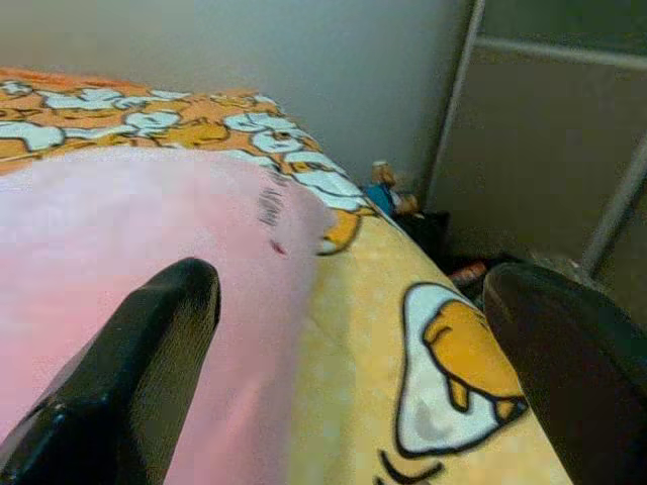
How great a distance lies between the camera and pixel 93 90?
983 mm

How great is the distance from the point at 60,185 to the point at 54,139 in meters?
0.557

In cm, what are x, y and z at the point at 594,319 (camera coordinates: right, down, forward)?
(4.7, 1.4, 7.0)

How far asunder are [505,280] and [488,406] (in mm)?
239

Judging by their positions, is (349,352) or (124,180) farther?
(349,352)

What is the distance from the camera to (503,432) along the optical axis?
276 millimetres

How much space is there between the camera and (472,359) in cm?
32.8

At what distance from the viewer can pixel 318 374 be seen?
0.971 ft

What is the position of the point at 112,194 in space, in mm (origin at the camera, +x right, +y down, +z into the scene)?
(-115, -25, 223)

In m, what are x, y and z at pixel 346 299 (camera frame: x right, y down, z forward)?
(0.021, 0.054, 0.369)

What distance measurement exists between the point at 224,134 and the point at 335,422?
2.056 ft

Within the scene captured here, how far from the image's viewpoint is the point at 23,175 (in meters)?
0.254

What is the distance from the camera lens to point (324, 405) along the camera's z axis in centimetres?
27.6

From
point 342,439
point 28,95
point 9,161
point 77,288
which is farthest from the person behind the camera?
point 28,95

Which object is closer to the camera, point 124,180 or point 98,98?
point 124,180

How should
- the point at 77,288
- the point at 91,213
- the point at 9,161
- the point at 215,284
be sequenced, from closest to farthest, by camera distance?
the point at 215,284 → the point at 77,288 → the point at 91,213 → the point at 9,161

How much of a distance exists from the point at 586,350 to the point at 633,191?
103.6 cm

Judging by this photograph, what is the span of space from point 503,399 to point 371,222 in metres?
0.270

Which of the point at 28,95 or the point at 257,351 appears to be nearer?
the point at 257,351

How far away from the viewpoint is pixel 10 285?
158 millimetres

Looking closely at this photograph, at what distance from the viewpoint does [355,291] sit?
0.382m

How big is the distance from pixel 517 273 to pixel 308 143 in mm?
746

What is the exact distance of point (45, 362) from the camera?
134 mm
